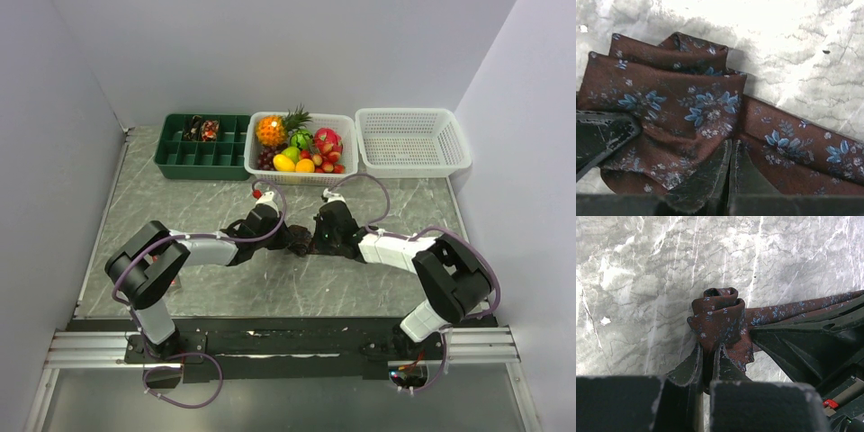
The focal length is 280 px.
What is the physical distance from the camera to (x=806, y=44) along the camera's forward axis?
0.142 meters

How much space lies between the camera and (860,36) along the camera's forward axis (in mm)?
132

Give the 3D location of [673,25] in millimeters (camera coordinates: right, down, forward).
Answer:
(-28, -50, 171)

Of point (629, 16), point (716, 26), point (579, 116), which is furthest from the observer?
point (629, 16)

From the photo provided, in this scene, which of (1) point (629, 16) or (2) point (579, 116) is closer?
(2) point (579, 116)

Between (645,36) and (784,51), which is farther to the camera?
(645,36)

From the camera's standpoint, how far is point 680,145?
149 mm

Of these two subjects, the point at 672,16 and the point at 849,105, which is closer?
the point at 849,105

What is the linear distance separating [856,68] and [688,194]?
10.5 cm

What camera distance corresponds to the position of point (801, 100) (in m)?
0.148

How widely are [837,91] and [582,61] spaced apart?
0.562 ft

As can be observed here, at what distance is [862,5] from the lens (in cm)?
12.9

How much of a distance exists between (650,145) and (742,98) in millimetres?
55

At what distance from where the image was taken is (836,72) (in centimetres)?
13.9

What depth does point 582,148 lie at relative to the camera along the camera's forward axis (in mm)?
138

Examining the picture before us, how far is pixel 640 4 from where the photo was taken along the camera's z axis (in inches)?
6.97

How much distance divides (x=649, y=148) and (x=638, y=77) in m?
0.040

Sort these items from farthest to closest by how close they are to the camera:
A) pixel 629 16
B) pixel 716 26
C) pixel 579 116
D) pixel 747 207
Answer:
pixel 629 16 → pixel 716 26 → pixel 579 116 → pixel 747 207

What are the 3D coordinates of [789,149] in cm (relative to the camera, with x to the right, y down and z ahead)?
(3.7, 2.2, 14.6)

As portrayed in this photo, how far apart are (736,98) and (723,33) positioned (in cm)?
4.1

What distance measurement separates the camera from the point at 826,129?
5.56 inches

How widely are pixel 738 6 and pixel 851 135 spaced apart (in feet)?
0.301

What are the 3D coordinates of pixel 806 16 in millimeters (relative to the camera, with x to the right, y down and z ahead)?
(44, -47, 140)
